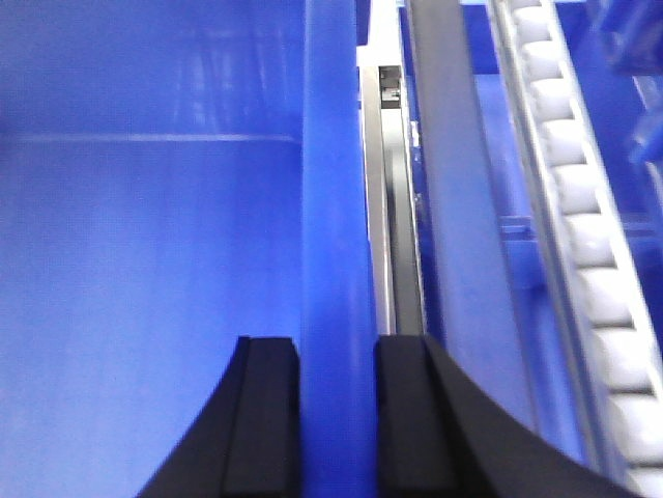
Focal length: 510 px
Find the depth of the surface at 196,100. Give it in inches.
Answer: 11.5 in
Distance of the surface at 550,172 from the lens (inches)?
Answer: 12.8 in
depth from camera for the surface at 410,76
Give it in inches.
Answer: 13.9 in
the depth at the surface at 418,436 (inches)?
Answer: 3.4 in
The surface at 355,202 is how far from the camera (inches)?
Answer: 5.8 in
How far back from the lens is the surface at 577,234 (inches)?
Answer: 11.8 in
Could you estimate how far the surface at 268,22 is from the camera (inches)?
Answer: 9.6 in
